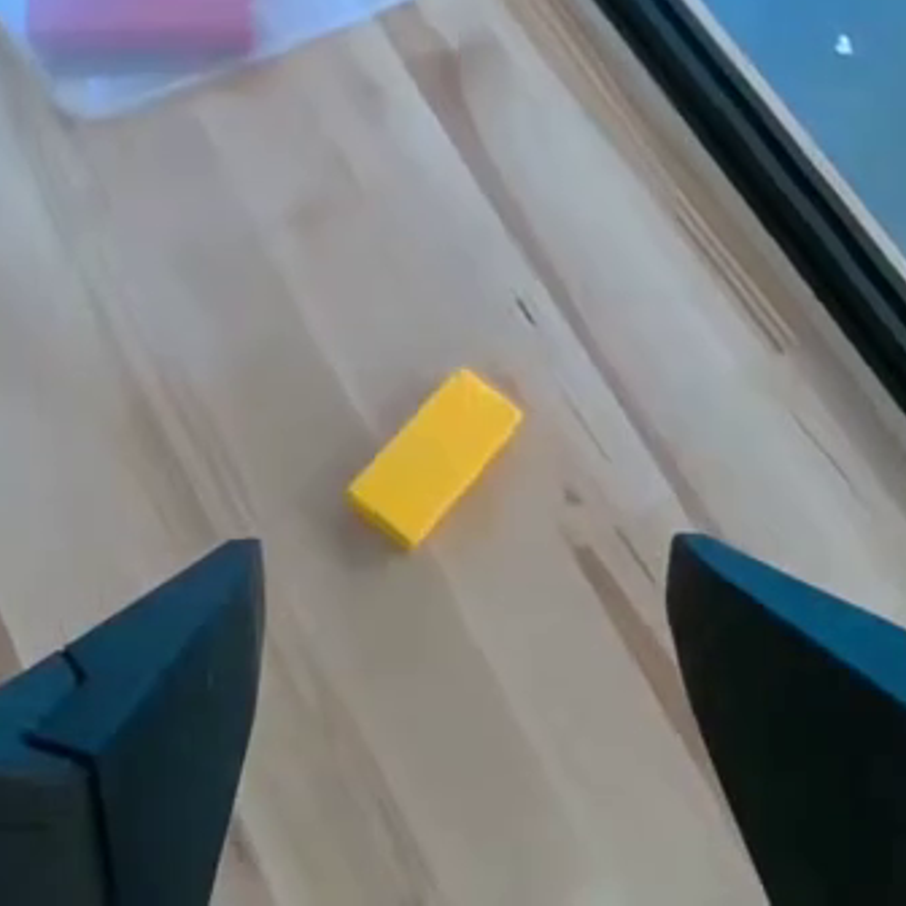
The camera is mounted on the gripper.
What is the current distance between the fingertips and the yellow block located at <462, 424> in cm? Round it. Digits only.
19
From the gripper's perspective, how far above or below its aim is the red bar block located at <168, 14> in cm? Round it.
up 9
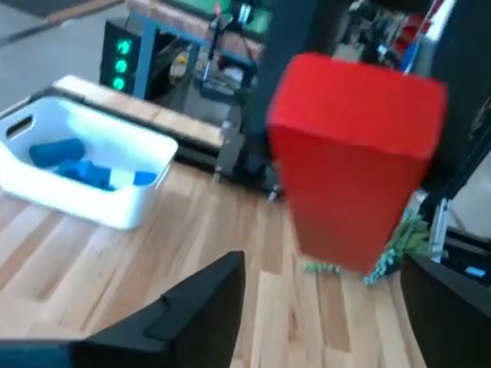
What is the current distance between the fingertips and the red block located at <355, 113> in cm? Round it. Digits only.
6
